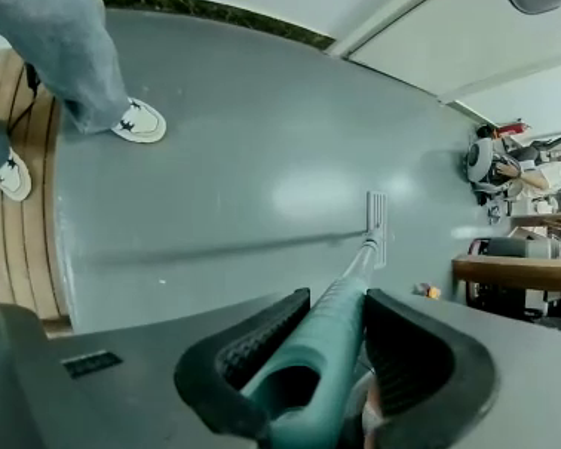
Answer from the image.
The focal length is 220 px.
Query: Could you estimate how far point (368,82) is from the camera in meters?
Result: 1.06 m
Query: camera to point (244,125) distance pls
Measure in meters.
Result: 0.81 m
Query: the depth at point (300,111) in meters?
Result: 0.90 m
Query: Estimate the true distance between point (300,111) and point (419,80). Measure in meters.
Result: 1.02 m
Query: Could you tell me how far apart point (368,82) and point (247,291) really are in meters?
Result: 1.24 m
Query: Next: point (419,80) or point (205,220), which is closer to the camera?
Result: Point (205,220)
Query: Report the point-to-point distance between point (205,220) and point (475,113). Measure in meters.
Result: 2.65 m
